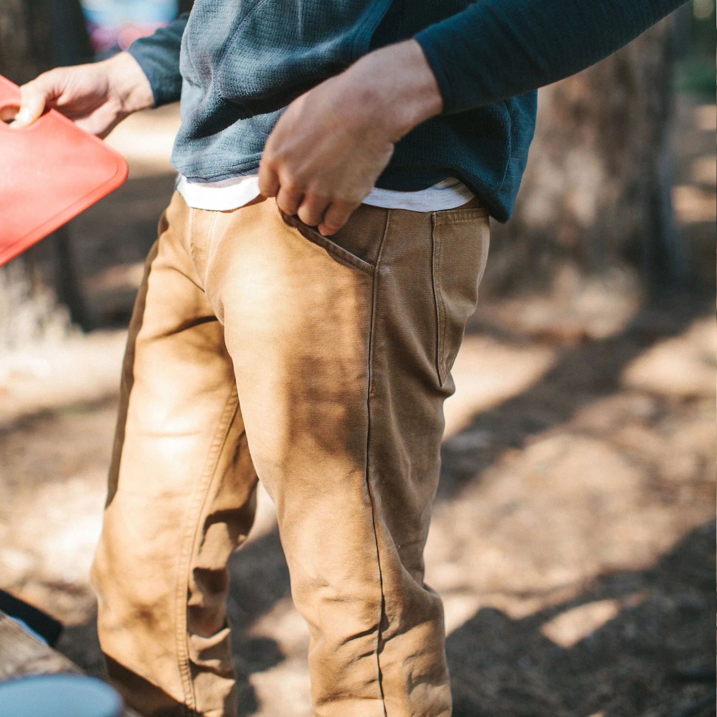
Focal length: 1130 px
<question>How far away from the viewer does the pant pocket at x=457, y=276 sit (centimetres)? Number only.</question>
<answer>114.9</answer>
<question>Figure out the length of the pant pocket at x=457, y=276. Use centimetres. Number only.</question>
<answer>18.0</answer>
